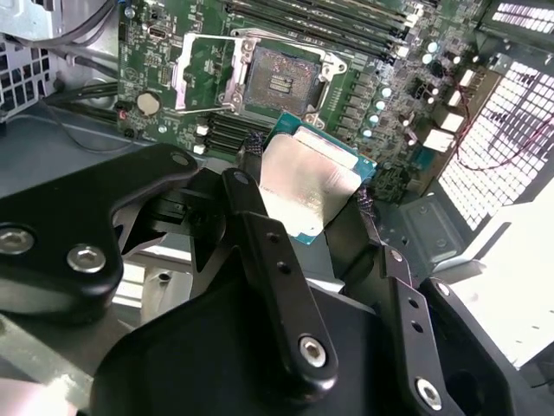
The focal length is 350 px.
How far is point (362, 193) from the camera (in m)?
0.153
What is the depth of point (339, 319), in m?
0.082
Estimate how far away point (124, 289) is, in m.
0.490
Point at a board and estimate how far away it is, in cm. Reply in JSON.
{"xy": [372, 45], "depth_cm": 28.6}
